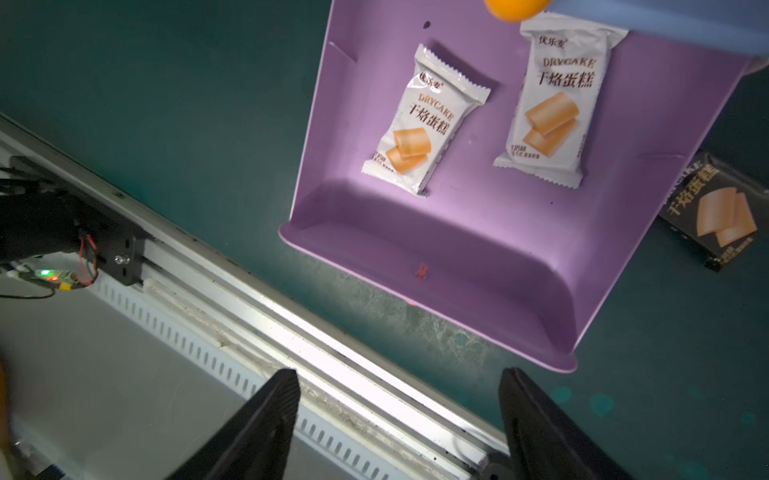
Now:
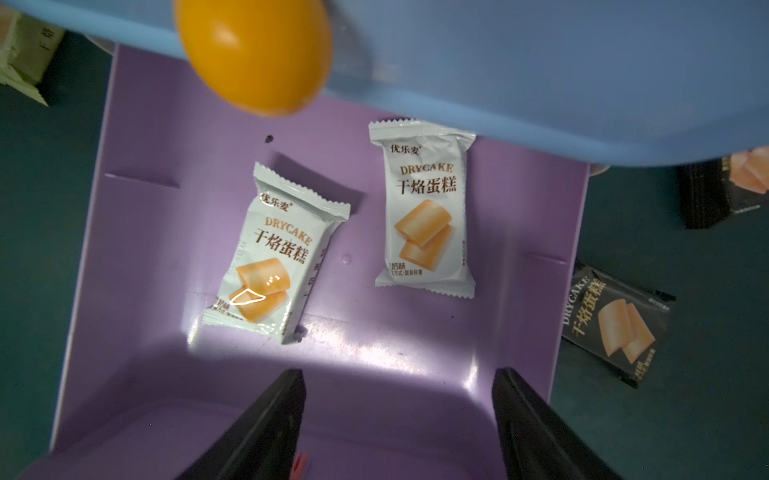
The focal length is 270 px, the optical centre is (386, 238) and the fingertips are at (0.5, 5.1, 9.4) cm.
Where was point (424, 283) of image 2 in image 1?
[537, 167]
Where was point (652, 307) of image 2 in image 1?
[766, 198]
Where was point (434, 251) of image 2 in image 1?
[555, 140]
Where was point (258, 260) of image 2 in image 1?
[409, 127]
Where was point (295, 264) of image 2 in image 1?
[437, 134]
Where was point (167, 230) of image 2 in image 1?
[347, 95]
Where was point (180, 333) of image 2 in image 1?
[343, 177]
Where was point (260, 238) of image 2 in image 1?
[413, 110]
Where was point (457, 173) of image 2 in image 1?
[597, 69]
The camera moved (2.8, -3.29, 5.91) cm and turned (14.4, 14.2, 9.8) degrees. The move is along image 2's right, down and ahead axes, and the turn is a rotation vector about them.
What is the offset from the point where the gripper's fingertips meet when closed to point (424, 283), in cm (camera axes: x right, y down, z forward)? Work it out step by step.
Match in image 1: (537, 167)
Lens distortion: small, but non-square pixels can throw off triangulation
Depth ≈ 15.6 cm
Right of the camera ≈ 2.2 cm
Down from the camera ≈ 2.4 cm
Offset = (right, down, depth) - fingertips = (2.2, 2.4, 15.6) - (0.5, 5.1, 9.4) = (1.7, -2.7, 6.2) cm
If I closed now, would that point be between the fingertips? no
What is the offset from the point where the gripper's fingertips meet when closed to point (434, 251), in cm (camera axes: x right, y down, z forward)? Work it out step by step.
Match in image 1: (555, 140)
Lens distortion: small, but non-square pixels can throw off triangulation
Depth ≈ 15.4 cm
Right of the camera = (x - centre x) · depth / focal length = (434 - 386) · 15.4 / 270 = 2.7 cm
Down from the camera = (y - centre y) · depth / focal length = (251 - 238) · 15.4 / 270 = 0.7 cm
Offset = (right, down, depth) - fingertips = (2.7, 0.7, 15.4) - (0.5, 5.1, 9.4) = (2.2, -4.4, 6.0) cm
If I closed now, would that point be between the fingertips? no
